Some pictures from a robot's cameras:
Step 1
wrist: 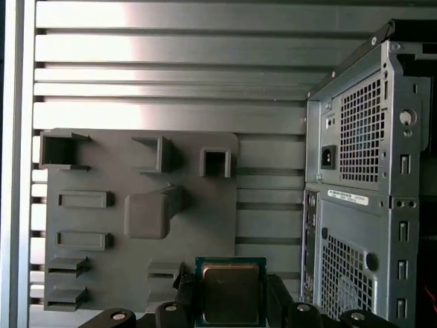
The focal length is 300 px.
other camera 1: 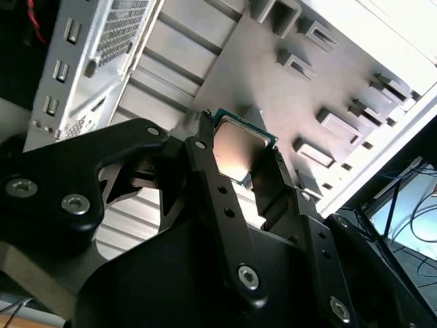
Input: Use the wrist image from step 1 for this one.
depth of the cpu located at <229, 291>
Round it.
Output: 15cm or so.
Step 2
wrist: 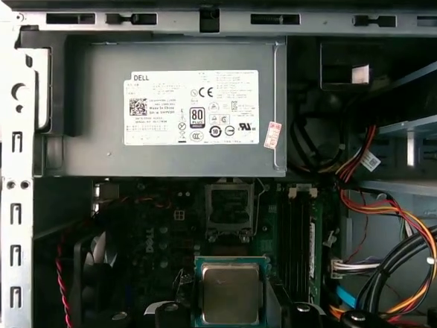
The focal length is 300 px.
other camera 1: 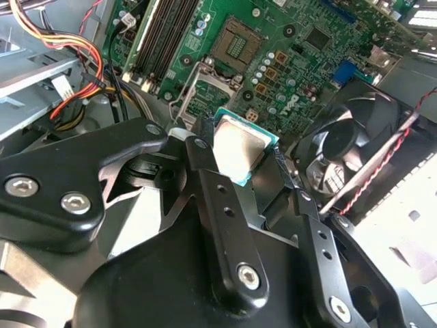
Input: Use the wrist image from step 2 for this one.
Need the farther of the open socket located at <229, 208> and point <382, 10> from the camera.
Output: I'd go with the open socket located at <229, 208>.
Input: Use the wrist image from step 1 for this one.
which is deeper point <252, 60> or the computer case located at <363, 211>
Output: The more distant is point <252, 60>.
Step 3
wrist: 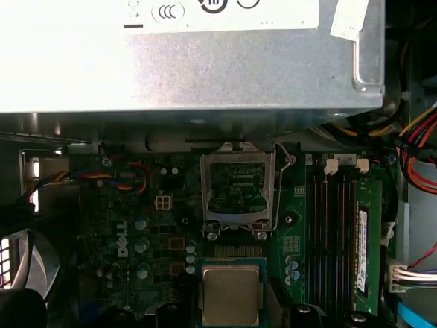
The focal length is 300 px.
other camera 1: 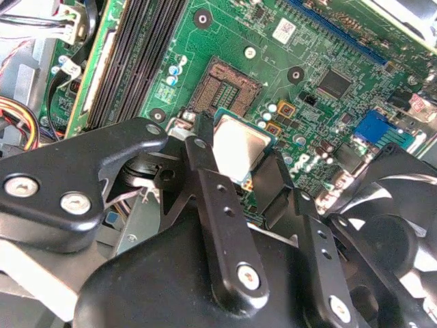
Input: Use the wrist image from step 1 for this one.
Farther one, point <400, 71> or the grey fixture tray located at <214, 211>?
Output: The grey fixture tray located at <214, 211> is more distant.
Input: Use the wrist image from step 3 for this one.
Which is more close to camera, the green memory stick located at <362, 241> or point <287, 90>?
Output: Point <287, 90> is closer to the camera.
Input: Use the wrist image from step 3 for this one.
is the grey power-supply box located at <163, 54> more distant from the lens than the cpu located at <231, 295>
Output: no
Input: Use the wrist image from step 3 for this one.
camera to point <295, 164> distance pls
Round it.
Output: Roughly 22cm.
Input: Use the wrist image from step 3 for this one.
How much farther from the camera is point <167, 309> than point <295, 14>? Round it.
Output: It's 3cm farther away.
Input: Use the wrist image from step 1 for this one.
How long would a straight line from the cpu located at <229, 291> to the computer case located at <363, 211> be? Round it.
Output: Around 11cm, point to point.
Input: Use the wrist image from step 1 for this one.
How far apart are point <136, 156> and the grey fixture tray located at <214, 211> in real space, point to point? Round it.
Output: ~11cm
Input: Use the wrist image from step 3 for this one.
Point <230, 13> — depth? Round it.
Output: The depth is 7cm.
